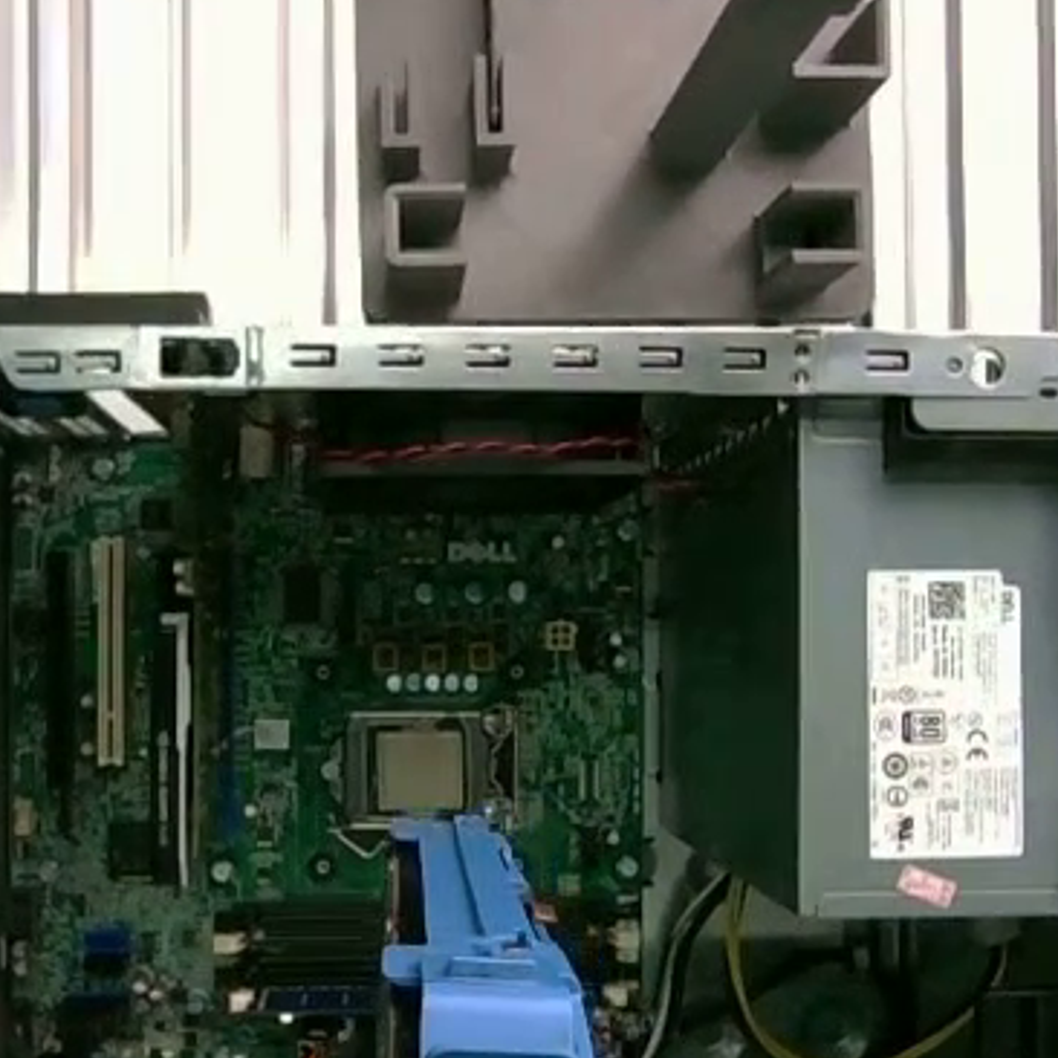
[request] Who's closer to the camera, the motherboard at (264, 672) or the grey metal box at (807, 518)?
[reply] the grey metal box
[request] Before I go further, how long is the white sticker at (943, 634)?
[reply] about 7.7 cm
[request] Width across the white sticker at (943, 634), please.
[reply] about 4.2 cm
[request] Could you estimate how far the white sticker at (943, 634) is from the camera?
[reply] about 30.7 cm
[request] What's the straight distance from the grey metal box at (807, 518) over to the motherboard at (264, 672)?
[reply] about 21.6 cm
